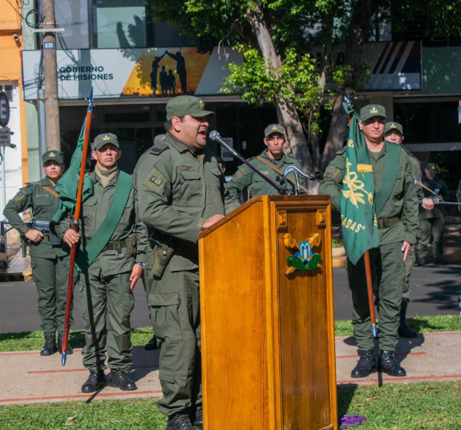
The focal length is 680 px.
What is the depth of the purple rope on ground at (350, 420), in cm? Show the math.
Edges: (338, 420), (366, 420)
Real span ~ 18.5 cm
Apparent span = 366 - 338 = 28 px
Depth = focal length * real span / apparent span = 680 * 18.5 / 28 = 449.3 cm
